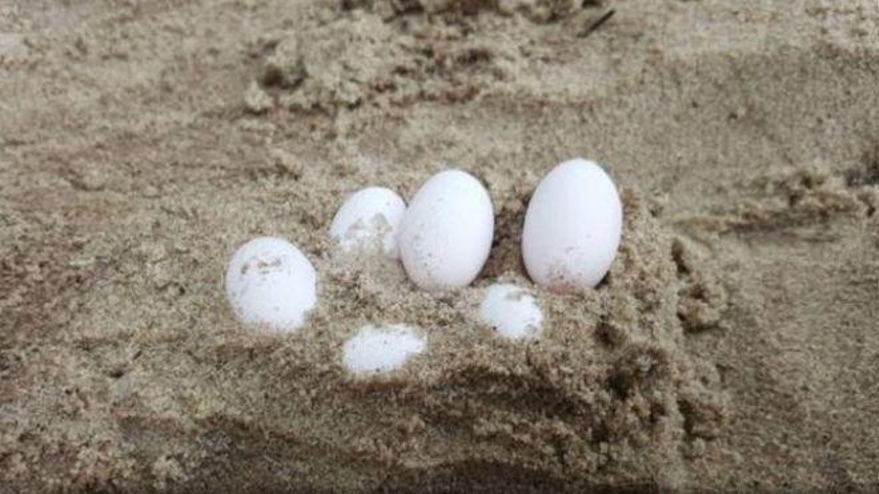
Side to side, the width of the white egg near (572, 227) is about 0.040 metres.
Looking through the camera, the white egg near (572, 227) is about 0.595 metres away.
